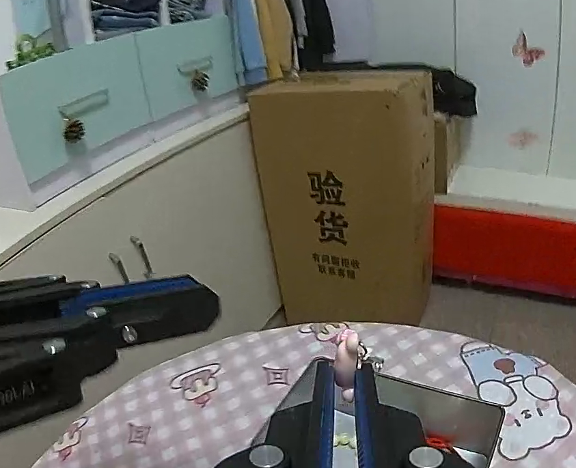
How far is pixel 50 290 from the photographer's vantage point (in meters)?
0.157

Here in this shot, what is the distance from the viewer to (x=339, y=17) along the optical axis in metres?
1.465

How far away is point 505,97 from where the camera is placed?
4.534 ft

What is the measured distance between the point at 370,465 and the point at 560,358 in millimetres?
1377

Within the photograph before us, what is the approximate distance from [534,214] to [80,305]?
4.636ft

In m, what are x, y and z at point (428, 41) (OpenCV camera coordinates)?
(0.511, -0.747, 1.429)

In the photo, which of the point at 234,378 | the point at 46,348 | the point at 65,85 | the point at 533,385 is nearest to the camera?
the point at 46,348

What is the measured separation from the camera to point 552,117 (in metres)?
1.316

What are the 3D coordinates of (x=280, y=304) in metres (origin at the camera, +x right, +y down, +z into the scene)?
(-0.028, 0.246, 1.472)

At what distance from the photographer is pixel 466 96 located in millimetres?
1289

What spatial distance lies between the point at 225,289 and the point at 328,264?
31.5 cm

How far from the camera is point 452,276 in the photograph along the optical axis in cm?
146.7

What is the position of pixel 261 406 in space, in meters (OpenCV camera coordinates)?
(-0.026, 0.151, 0.351)

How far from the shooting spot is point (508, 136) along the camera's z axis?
56.80 inches

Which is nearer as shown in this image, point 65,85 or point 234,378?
point 234,378

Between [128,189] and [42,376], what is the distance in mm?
834

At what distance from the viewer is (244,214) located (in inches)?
48.27

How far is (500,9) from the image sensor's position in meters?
1.232

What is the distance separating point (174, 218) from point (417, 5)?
46.21 inches

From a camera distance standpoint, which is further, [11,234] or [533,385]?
[11,234]

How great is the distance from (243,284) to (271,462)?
3.967 ft

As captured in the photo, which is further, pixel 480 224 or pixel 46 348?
pixel 480 224

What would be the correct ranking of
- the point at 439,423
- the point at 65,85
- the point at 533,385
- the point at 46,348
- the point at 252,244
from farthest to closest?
the point at 252,244 → the point at 65,85 → the point at 533,385 → the point at 439,423 → the point at 46,348
